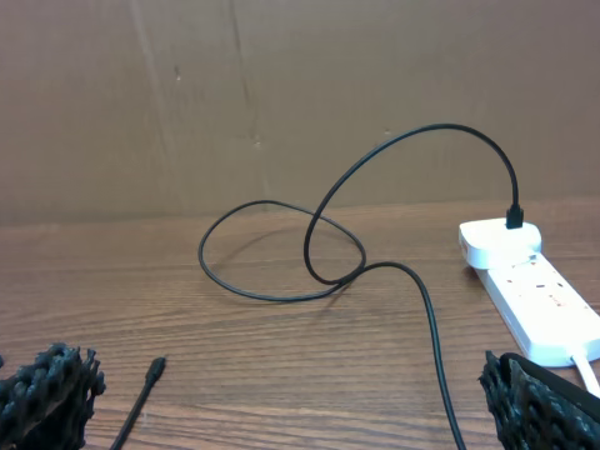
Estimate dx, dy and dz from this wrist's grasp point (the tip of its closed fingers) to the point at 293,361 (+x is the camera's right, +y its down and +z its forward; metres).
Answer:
(-0.005, 0.083, 0.252)

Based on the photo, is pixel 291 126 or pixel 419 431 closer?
pixel 419 431

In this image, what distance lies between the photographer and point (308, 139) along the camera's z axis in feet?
1.930

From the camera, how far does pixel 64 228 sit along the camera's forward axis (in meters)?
0.702

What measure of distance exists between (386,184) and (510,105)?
189 millimetres

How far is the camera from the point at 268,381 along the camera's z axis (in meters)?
0.330

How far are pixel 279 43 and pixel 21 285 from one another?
47.0cm

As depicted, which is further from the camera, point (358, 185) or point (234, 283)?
point (358, 185)

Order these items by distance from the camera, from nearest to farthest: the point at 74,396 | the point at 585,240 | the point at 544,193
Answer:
the point at 74,396
the point at 585,240
the point at 544,193

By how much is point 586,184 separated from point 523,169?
88 millimetres

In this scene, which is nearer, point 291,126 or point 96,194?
point 291,126

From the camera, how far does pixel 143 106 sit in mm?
610

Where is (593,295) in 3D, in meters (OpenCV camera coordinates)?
(0.269, 0.065, 0.371)

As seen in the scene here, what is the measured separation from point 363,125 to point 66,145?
485mm

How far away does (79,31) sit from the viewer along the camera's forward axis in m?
0.579

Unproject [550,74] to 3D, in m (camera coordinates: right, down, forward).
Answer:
(0.311, -0.187, 0.499)

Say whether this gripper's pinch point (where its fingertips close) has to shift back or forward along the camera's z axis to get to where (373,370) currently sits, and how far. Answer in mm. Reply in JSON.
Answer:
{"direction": "forward", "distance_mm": 232}

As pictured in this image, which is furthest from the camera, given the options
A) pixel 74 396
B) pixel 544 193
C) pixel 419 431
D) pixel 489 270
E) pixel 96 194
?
pixel 96 194

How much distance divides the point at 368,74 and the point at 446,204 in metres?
0.214

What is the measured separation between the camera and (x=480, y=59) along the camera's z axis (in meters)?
0.505

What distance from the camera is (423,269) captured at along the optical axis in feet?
1.458

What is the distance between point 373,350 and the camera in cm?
34.6

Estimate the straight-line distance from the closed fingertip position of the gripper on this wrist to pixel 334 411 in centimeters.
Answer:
22.7

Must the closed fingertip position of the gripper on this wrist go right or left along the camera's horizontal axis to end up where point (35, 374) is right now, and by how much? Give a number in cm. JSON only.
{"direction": "left", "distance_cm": 4.9}

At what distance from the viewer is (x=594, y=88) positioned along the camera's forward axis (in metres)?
0.498

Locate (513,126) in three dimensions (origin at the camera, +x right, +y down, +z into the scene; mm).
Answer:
(281, -130, 533)

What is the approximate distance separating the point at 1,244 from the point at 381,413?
0.688 m
